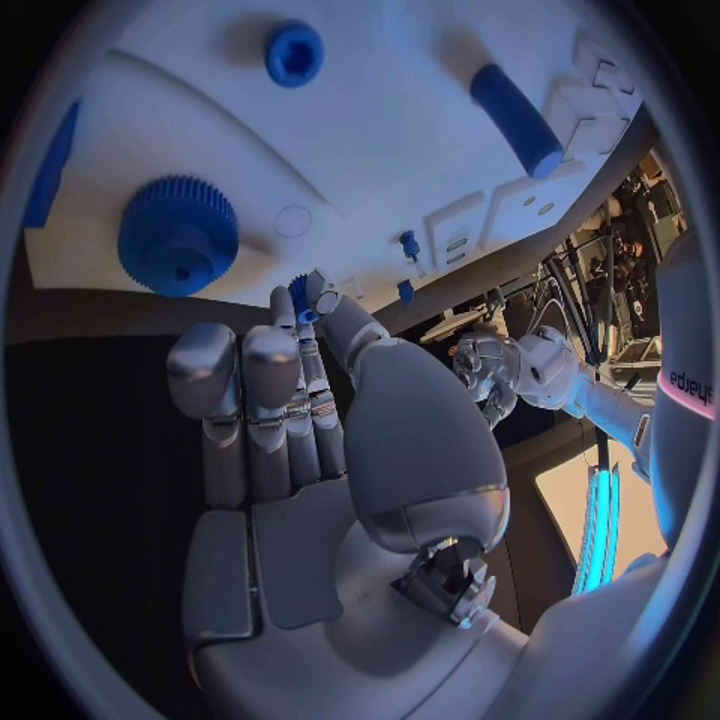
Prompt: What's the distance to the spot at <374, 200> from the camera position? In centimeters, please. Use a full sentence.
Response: The distance from the camera to the spot at <374, 200> is 10.8 centimeters.

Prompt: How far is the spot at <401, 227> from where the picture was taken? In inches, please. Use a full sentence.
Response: The range from the camera to the spot at <401, 227> is 5.7 inches.

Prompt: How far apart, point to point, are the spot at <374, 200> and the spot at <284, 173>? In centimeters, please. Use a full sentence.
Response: Measured in 3D, the distance from the spot at <374, 200> to the spot at <284, 173> is 5.7 centimeters.

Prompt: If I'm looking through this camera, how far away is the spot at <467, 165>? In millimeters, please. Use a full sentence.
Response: The range from the camera to the spot at <467, 165> is 93 millimeters.

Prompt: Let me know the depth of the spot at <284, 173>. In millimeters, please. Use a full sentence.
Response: The spot at <284, 173> sits 74 millimeters from the camera.

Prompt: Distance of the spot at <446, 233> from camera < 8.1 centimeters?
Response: no

